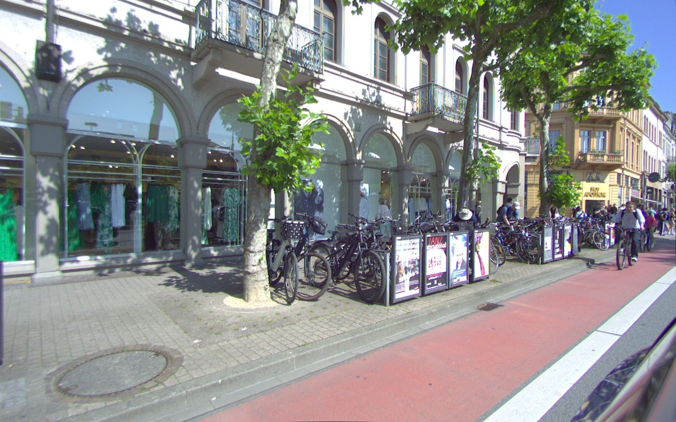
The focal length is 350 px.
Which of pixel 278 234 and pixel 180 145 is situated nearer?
pixel 180 145

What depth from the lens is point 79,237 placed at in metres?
7.40

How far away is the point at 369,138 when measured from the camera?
1120 cm

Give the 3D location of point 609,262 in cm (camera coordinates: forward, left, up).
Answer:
(984, -778, -151)

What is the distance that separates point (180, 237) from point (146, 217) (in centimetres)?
100

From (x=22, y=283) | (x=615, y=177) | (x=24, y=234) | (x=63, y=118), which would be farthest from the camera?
(x=615, y=177)

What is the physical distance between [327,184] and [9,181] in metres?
8.02

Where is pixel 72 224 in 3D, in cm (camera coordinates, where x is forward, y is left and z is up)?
(712, 533, -35)

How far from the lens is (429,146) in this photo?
45.7ft

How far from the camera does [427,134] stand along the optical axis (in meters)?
13.3

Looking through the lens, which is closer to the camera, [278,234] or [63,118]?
[63,118]

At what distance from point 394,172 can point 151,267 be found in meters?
8.47

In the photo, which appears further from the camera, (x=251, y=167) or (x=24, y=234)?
(x=24, y=234)

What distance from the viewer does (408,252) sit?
17.2 ft

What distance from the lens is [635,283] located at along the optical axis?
7032 millimetres

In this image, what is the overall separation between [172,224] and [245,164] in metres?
4.39

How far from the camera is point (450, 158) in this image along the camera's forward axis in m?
14.3

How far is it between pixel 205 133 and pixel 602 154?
1451 inches

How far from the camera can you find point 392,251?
5027 millimetres

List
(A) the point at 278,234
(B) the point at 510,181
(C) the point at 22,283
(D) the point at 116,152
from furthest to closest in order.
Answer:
(B) the point at 510,181
(D) the point at 116,152
(A) the point at 278,234
(C) the point at 22,283

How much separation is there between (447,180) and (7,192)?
51.3ft

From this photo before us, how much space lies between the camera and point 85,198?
722cm

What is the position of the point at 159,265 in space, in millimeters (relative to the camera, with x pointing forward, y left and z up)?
(7385, 3680, -1191)
